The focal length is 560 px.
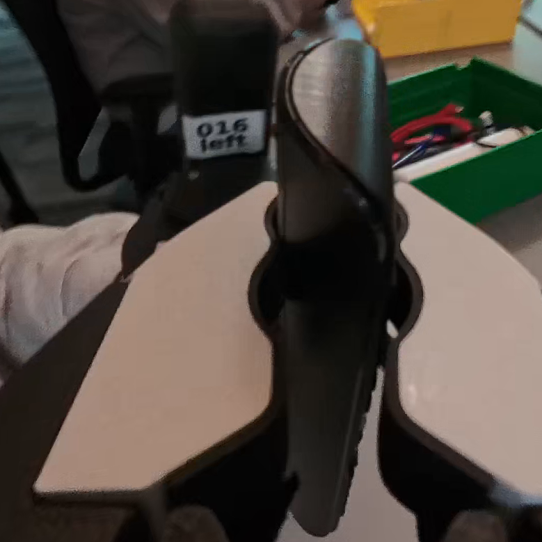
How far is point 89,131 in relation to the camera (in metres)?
1.337

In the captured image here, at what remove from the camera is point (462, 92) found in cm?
75.4

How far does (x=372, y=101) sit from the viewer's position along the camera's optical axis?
0.318ft

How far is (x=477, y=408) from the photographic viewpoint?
73 mm

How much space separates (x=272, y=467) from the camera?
77 mm

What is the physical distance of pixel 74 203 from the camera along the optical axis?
2.175 meters

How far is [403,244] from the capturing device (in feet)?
0.341

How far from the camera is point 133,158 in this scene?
1.271 meters

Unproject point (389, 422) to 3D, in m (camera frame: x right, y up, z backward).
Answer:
(0.017, -0.020, -0.076)

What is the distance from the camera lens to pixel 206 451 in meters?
0.072
